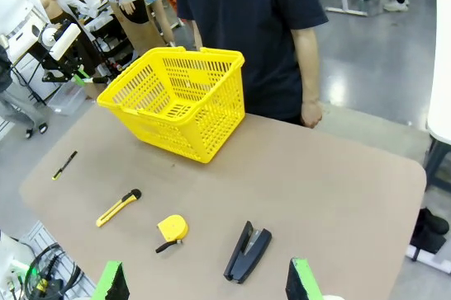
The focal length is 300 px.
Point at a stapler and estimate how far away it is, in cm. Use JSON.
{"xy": [246, 252], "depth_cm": 54.2}
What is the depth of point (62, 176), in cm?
94.4
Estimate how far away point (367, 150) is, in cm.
60.8
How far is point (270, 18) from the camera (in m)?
0.74
